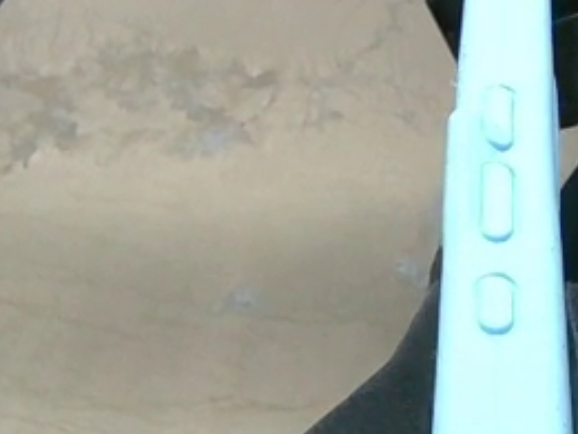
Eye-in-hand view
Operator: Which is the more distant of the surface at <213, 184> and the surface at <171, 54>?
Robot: the surface at <171, 54>
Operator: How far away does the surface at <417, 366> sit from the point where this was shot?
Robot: 104 mm
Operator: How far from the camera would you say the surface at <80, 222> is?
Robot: 445 mm
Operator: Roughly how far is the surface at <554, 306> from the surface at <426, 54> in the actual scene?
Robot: 429 mm
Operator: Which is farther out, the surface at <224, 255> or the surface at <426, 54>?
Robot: the surface at <426, 54>
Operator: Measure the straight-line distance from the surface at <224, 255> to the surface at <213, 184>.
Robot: 49 mm
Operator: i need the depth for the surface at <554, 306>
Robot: 91 mm
